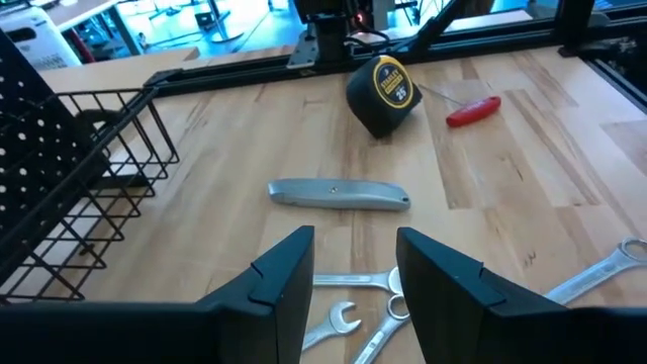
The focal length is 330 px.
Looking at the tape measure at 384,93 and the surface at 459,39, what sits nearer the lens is the tape measure at 384,93.
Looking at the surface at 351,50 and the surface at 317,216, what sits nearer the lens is the surface at 317,216.
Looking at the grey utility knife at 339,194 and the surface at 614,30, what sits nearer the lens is the grey utility knife at 339,194.
